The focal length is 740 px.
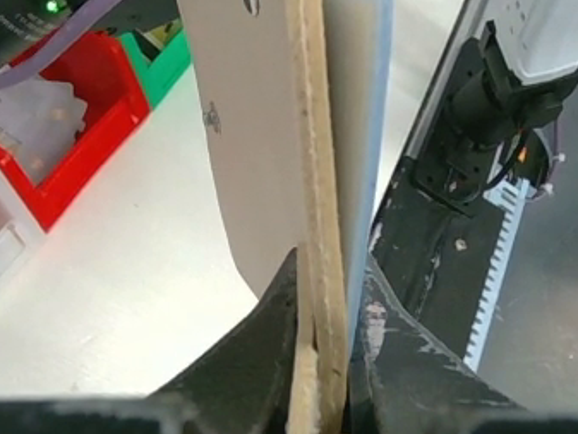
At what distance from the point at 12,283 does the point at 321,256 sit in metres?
0.441

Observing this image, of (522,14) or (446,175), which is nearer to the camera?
(522,14)

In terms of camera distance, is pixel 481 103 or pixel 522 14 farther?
pixel 481 103

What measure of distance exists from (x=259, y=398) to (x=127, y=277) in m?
0.468

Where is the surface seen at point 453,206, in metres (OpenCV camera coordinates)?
(0.148, -0.010, 0.658)

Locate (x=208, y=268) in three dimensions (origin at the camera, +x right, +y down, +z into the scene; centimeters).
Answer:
(-5.8, 3.7, 55.7)

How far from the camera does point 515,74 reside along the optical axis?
0.578 meters

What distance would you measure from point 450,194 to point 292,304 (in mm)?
568

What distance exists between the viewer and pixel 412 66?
2.337ft

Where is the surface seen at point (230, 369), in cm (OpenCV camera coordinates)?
(-0.7, 1.7, 8.7)

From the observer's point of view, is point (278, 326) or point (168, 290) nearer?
point (278, 326)

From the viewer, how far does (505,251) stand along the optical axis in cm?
67.1

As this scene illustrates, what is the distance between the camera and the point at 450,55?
0.737 m

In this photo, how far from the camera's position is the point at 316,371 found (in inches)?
3.64

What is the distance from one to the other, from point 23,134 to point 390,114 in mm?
321

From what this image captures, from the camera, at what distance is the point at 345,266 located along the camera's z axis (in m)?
0.105

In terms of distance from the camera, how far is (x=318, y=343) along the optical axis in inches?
3.88

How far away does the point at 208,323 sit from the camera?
543 mm

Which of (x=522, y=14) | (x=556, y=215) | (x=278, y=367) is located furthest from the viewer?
(x=556, y=215)

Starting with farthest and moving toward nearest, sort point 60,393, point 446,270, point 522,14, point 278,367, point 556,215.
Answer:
point 556,215
point 446,270
point 522,14
point 60,393
point 278,367

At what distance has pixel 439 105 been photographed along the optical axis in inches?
27.36

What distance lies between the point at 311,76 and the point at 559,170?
698mm

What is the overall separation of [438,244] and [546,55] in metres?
0.189
